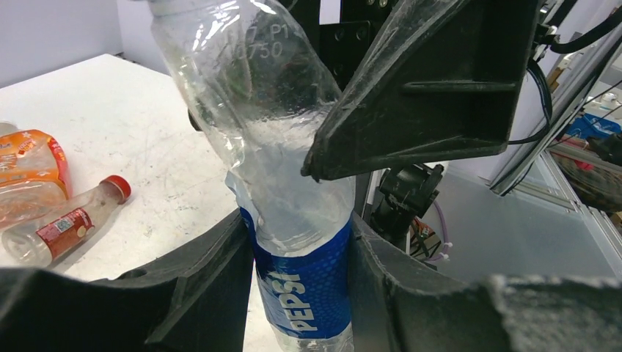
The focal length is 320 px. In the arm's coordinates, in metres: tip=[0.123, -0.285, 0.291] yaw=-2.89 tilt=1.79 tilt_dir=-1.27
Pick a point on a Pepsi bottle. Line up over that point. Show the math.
Pepsi bottle: pixel (257, 109)
Where the gripper would land: below the picture
Offset right in the picture ≈ -0.025 m
Offset up in the picture ≈ -0.029 m, ignoring height (the point only appears above the landing spot because of the viewpoint)
Picture right, in the arm's axes = (cos(yaw), sin(yaw)) = (cos(-2.89), sin(-2.89)) = (-0.969, -0.249)
Picture up, in the arm's axes = (-sin(yaw), cos(yaw)) = (0.249, -0.969)
Move = offset right · picture right + offset up · picture up = -0.025 · (-0.969, -0.249) + (-0.029) · (0.249, -0.969) = (0.017, 0.034) m
Goal = tip + move = (0.123, -0.285) + (0.017, 0.034) = (0.140, -0.251) m
Length of the move = √(0.017² + 0.034²) = 0.038 m
Lined up before moving (within 0.02 m)? 0.038 ≥ 0.02, so no
